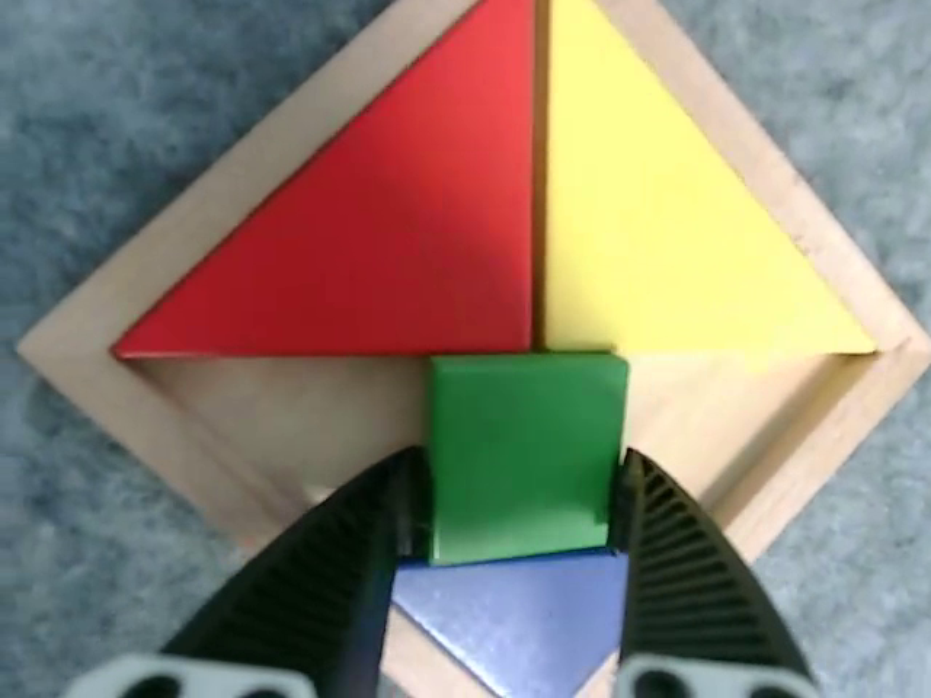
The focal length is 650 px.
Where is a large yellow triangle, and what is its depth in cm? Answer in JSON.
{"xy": [655, 234], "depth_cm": 12.2}
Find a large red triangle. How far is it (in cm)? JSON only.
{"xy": [394, 247], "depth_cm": 11.1}
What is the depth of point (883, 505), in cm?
14.4
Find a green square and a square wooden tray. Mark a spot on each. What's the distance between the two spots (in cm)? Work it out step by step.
Green square: pixel (527, 455), depth ≈ 11.1 cm
Square wooden tray: pixel (133, 394), depth ≈ 10.9 cm
Offset in the image plane ≈ 6.6 cm
Depth offset = 11.1 - 10.9 = 0.2 cm
Total distance = sqrt(offset in the image plane^2 + depth offset^2) = sqrt(6.6^2 + 0.2^2) = 6.6 cm
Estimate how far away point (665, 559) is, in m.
0.094
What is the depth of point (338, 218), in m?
0.110
